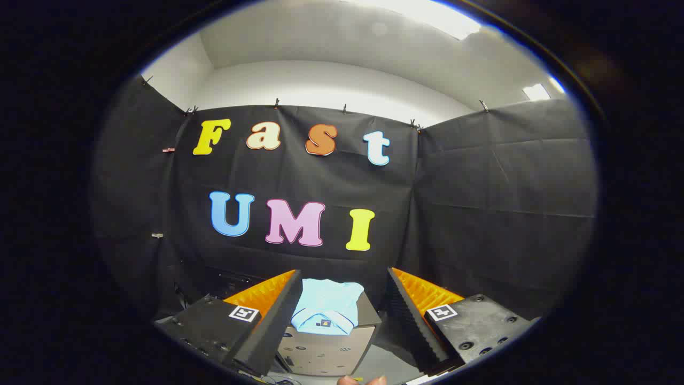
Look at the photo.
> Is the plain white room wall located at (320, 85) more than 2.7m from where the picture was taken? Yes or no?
No
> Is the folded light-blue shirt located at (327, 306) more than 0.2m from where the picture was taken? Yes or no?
Yes
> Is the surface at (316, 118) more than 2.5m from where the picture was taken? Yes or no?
No
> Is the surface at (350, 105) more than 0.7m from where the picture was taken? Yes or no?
Yes
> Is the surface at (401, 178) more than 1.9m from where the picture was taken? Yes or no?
No
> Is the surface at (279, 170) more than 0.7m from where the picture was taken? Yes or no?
Yes
